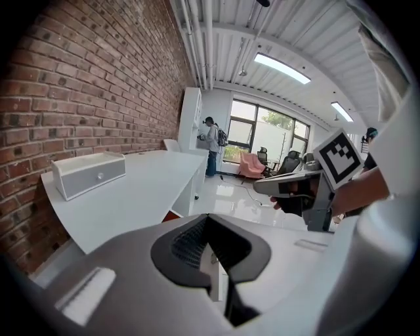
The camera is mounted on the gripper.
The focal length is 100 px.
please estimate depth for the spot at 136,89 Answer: 0.579 m.
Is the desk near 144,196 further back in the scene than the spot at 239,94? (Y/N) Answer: N.
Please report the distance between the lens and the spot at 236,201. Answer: 1.740 m.
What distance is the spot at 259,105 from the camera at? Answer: 2.956 m.
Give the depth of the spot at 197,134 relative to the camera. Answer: 2.410 m.
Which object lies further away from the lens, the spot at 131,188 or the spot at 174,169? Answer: The spot at 174,169.
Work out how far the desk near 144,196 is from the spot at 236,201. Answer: 1.739 m.
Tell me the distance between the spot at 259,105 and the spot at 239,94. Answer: 0.883 m.
